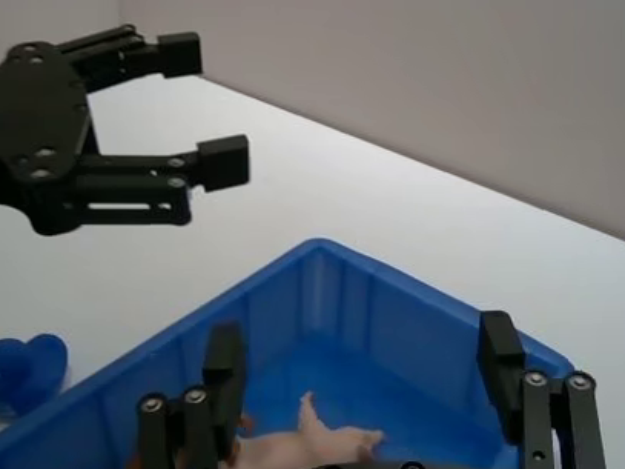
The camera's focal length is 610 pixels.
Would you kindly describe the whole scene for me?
A black gripper reaches over a blue plastic bin that holds a pinkish, toy-like object. Another black gripper is visible at the upper left, and part of a rounded blue object sits at the left edge. The bin rests on a white surface with a plain, pale wall behind it.

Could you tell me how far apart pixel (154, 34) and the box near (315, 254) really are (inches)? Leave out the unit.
23.3

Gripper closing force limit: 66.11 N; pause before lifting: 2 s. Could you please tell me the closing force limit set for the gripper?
66.11 N

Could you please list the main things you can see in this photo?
Robot grippers, a bin, a pinkish figure, a blue object

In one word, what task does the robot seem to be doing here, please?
Picking

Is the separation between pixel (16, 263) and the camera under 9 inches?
No.

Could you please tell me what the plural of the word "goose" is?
The plural of "goose" is "geese".

